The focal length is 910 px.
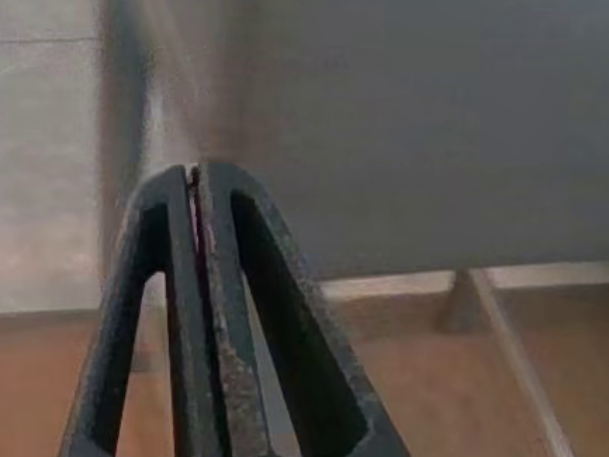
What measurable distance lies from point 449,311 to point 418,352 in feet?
0.262

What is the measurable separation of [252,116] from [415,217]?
0.086 m

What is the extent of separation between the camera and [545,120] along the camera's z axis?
0.343 meters

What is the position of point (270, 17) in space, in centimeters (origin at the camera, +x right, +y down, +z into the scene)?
(-1.1, -6.5, 28.4)

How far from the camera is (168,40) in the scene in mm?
427

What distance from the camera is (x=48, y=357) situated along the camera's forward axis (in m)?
0.975

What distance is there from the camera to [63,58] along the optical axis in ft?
4.618

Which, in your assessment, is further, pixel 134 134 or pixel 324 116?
pixel 134 134

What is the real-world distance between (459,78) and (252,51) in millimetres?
73

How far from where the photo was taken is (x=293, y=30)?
28.9cm

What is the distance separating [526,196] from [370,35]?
0.349 ft

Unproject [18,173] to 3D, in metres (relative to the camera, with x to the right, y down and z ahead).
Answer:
(-0.386, -0.075, 1.190)

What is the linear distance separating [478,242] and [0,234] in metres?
0.847

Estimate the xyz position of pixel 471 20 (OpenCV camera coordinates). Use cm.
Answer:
(5.2, -6.6, 30.4)

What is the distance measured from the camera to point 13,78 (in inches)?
53.23

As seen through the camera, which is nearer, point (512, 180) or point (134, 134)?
point (512, 180)

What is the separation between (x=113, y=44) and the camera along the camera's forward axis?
27.48 inches

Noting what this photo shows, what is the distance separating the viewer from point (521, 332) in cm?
109.4

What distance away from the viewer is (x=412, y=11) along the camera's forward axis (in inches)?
11.62

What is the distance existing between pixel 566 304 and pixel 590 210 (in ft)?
2.565
